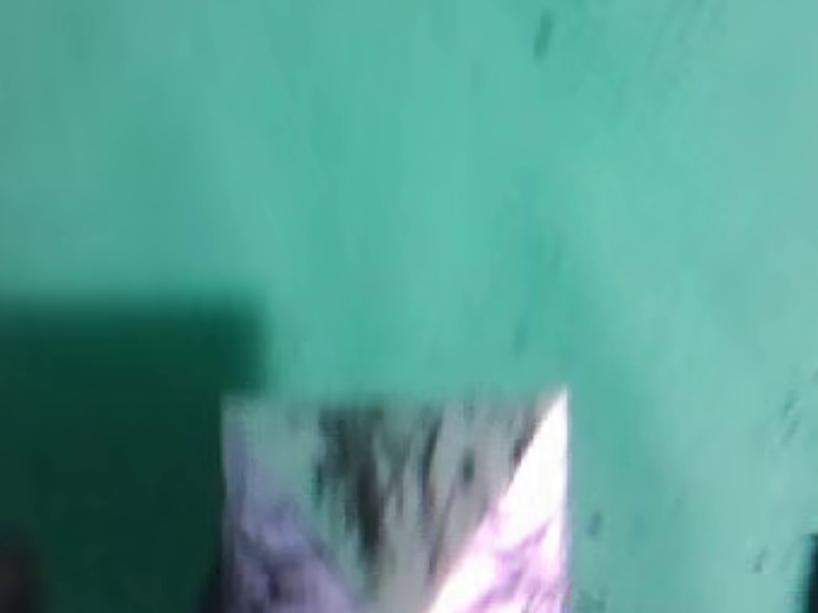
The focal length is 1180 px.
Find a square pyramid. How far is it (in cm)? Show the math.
Location: (394, 532)
Edge pixels: (225, 584), (567, 579)
Span in pixels = √((567 - 225)² + (584 - 579)²) = 342 px
Physical span ≈ 5.4 cm
Depth = focal length × physical span / span in pixels = 1180 × 5.4 / 342 = 18.6 cm
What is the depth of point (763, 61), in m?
0.27
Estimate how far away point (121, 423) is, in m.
0.26
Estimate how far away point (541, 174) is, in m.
0.27
